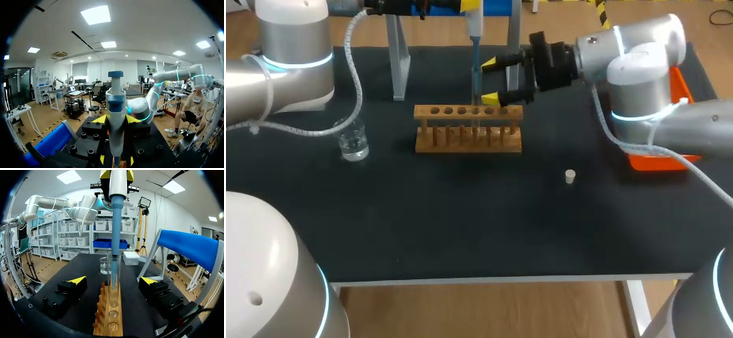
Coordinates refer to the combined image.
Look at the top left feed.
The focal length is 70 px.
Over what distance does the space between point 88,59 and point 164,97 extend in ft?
18.535

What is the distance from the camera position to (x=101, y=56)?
4.321 m

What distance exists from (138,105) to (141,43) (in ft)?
10.272

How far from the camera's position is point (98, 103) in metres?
3.281

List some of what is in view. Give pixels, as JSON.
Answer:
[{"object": "pipette", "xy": [115, 101]}]

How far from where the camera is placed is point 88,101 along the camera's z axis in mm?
3615

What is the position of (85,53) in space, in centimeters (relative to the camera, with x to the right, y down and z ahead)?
(-169.3, -190.1, 357.8)

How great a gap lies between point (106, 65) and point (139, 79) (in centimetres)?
260.3

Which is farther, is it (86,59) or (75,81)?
(75,81)

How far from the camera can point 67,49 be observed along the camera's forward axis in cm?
262.1

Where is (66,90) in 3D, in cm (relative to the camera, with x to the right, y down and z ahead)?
(-177.4, 11.9, 225.0)

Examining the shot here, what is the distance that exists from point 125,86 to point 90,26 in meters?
2.993

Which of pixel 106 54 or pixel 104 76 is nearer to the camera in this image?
pixel 106 54

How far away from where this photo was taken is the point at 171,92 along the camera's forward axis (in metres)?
1.985

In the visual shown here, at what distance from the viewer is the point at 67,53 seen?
9.802 feet

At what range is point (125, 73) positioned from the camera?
17.333 ft

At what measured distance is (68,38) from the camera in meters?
1.753

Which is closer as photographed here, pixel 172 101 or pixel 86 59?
pixel 172 101
